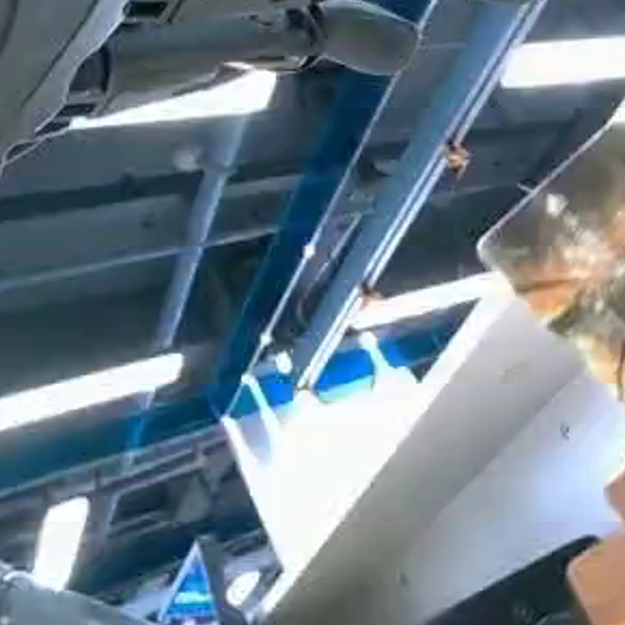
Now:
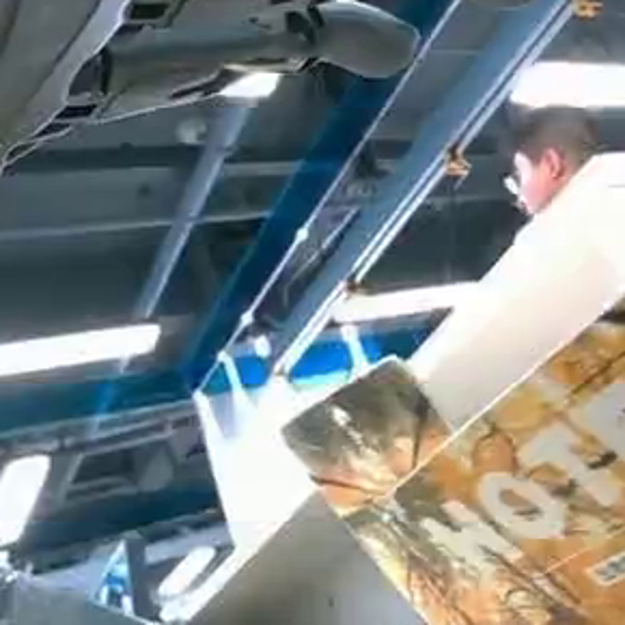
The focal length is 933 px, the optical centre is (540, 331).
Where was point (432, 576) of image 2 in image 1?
out of view
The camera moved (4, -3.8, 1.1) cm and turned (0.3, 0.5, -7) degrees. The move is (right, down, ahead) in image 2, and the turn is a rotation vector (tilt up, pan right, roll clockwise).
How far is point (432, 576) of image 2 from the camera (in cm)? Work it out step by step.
In image 1: out of view, so can't triangulate
Estimated depth ≈ 18.0 cm
